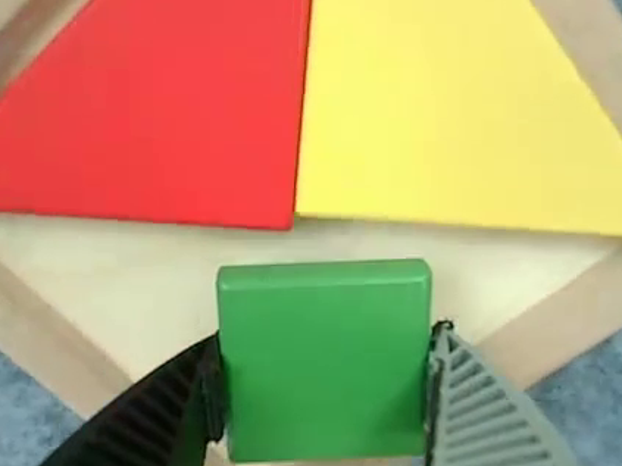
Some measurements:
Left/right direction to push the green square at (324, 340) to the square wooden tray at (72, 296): left.
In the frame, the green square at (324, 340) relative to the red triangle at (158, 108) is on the right.
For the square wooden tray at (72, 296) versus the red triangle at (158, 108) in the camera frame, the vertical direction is down.
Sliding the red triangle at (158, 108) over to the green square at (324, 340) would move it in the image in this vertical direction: down.
